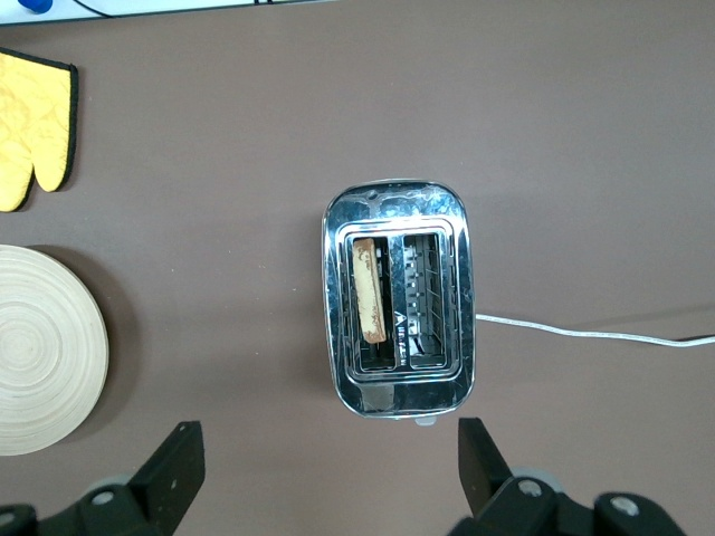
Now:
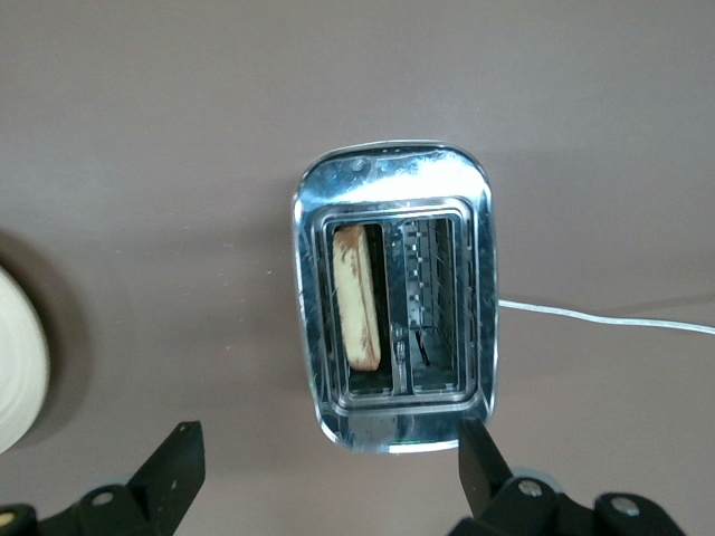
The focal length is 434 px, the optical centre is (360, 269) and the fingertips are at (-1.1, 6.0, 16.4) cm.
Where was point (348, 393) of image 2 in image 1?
[360, 370]
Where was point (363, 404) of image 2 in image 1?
[372, 378]
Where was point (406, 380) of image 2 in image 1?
[405, 357]
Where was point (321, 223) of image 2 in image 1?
[343, 236]
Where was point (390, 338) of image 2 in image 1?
[393, 324]
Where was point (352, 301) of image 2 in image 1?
[366, 286]
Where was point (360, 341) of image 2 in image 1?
[371, 317]
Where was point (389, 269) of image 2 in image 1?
[392, 270]
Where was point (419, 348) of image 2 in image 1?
[416, 346]
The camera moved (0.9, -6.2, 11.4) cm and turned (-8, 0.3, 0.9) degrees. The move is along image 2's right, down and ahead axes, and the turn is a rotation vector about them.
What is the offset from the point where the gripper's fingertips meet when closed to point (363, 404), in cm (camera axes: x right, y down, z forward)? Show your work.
Same point in image 1: (372, 378)
Lens distortion: small
With the camera's turn undone = (372, 378) rotated by (8, -0.3, -0.9) degrees = (371, 315)
Parallax in y = 315 − 404 = -89 px
Pixels from centre = 315 − 269 = 46 px
Depth = (focal length × move down − pixels from centre × move ahead) ÷ parallax = (434 × (-6.2) − 46 × 11.4) ÷ (-89) = (-2690.8 − 524.4) ÷ (-89) = -3215.2 ÷ (-89) = 36.1 cm
Right of the camera = (x − centre x) × depth ÷ focal length = (363 − 360) × 36.1 ÷ 434 = 0.2 cm
Down from the camera = (y − centre y) × depth ÷ focal length = (404 − 269) × 36.1 ÷ 434 = 11.2 cm
Offset = (right, down, depth) − fingertips = (0.2, 11.2, 36.1) − (-1.1, 6.0, 16.4) = (1.3, 5.2, 19.7) cm
Between the fingers? no
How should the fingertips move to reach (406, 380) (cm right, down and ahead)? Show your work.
Same point in image 1: (405, 357)
Lens distortion: small
With the camera's turn undone = (405, 357) rotated by (8, -0.3, -0.9) degrees = (403, 295)
Parallax in y = 295 − 380 = -85 px
Pixels from centre = 295 − 269 = 26 px
Depth = (focal length × move down − pixels from centre × move ahead) ÷ parallax = (434 × (-6.2) − 26 × 11.4) ÷ (-85) = (-2690.8 − 296.4) ÷ (-85) = -2987.2 ÷ (-85) = 35.1 cm
Right of the camera = (x − centre x) × depth ÷ focal length = (406 − 360) × 35.1 ÷ 434 = 3.7 cm
Down from the camera = (y − centre y) × depth ÷ focal length = (380 − 269) × 35.1 ÷ 434 = 9.0 cm
Offset = (right, down, depth) − fingertips = (3.7, 9.0, 35.1) − (-1.1, 6.0, 16.4) = (4.8, 3.0, 18.7) cm
Between the fingers? no
